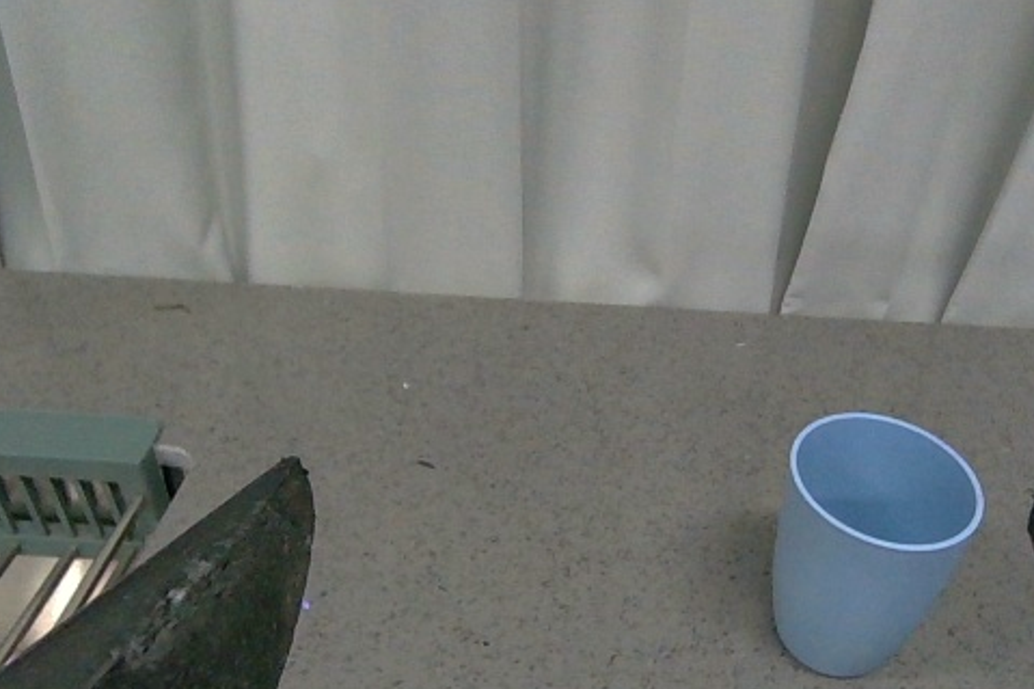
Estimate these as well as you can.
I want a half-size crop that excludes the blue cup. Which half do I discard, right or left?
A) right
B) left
A
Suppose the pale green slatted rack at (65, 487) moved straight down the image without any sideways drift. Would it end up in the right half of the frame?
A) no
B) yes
A
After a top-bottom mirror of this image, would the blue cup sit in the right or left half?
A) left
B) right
B
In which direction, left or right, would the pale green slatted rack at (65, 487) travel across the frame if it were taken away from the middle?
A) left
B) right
A
